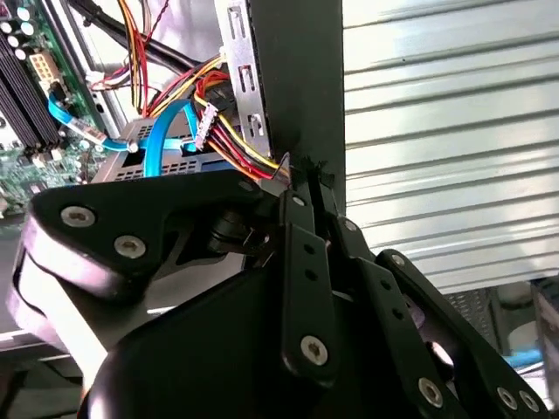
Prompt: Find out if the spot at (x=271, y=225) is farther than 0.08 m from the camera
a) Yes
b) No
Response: a

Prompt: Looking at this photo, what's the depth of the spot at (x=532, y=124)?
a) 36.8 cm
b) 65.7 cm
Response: a

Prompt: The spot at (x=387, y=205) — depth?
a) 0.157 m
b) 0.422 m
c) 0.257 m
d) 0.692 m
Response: b

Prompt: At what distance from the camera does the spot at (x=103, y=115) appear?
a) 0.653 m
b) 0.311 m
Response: b

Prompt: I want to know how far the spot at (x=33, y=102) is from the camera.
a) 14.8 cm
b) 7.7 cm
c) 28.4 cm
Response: c

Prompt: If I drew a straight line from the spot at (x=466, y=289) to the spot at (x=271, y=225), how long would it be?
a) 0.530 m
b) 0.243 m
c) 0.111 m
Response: a

